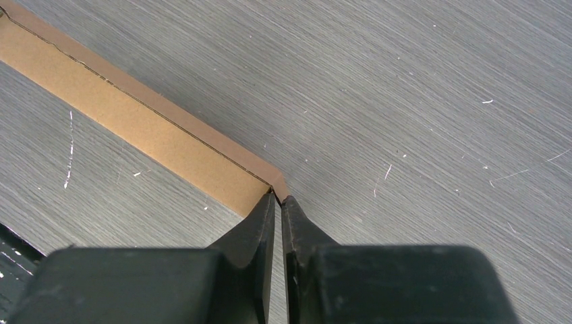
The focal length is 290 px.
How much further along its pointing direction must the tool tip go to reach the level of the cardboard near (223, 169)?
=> 20mm
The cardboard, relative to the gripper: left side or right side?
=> left
